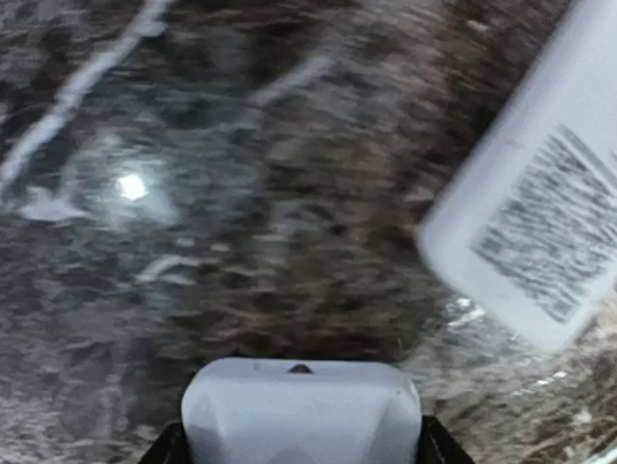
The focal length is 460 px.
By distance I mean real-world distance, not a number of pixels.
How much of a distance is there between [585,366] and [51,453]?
154 mm

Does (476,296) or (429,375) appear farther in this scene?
(429,375)

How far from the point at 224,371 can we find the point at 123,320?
0.03 meters

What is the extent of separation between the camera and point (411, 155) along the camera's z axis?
95 millimetres

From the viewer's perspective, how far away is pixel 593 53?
2.72 inches

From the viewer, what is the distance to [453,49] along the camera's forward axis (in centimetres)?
9.1

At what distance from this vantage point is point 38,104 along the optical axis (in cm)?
9.8

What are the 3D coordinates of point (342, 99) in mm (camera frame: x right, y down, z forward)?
(7, -28, 94)

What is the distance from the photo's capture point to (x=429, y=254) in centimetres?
8.4

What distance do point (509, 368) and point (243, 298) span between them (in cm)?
6.6

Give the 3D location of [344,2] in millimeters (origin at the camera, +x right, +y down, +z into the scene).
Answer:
(8, -49, 90)

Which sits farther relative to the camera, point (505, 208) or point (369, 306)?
point (369, 306)

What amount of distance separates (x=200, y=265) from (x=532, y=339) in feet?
0.24

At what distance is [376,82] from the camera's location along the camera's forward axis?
0.09 metres

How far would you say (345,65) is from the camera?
0.09m

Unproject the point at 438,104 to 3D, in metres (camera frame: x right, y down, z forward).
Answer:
(0.028, -0.027, 0.093)

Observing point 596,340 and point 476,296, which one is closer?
point 476,296

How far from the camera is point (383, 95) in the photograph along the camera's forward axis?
93 mm

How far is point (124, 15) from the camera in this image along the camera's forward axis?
3.68 inches

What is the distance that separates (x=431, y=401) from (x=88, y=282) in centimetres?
8.9

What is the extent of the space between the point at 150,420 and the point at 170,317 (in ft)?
0.10
